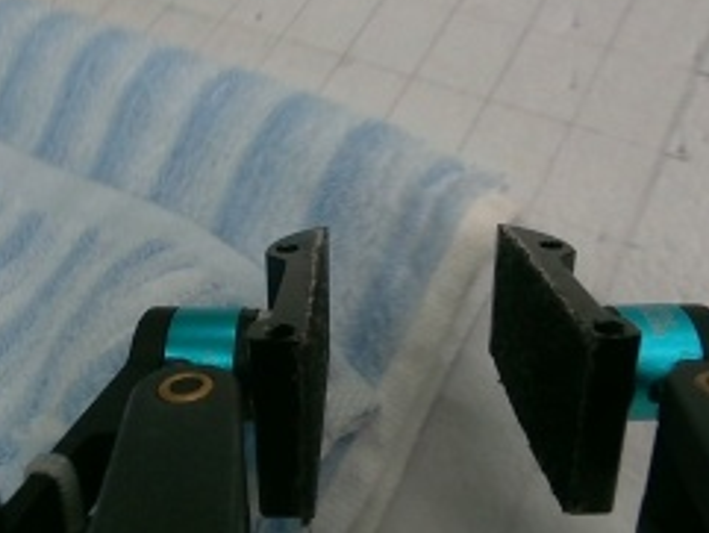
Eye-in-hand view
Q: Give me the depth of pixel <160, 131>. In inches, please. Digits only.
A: 6.0
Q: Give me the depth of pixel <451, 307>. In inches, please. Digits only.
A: 4.3
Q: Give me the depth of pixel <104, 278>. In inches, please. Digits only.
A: 5.1
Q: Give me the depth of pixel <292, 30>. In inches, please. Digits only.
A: 6.6
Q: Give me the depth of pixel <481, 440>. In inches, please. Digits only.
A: 4.5
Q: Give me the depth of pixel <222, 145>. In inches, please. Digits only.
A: 5.7
